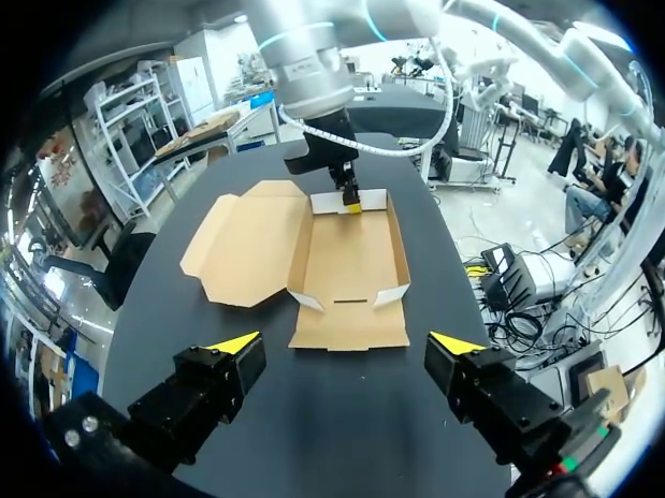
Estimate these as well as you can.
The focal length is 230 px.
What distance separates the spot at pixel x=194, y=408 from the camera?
~1.8 inches
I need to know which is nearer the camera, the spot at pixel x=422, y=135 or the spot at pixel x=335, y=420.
the spot at pixel x=335, y=420
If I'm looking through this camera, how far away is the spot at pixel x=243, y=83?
~129.0 inches
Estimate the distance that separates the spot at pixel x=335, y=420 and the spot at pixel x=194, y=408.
~8.5 inches
